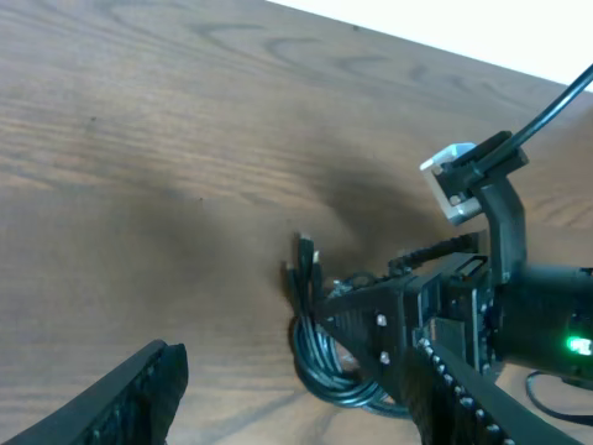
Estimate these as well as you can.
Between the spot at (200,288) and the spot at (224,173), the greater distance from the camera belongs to the spot at (224,173).
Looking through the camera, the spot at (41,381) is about 27.9 cm away.
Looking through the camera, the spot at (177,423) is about 29.7 cm away.
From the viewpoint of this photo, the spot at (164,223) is 36.7 cm away.
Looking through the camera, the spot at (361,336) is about 22.5 cm away.
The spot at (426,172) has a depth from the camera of 22.4 cm.
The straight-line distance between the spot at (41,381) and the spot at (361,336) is 22.7 cm.
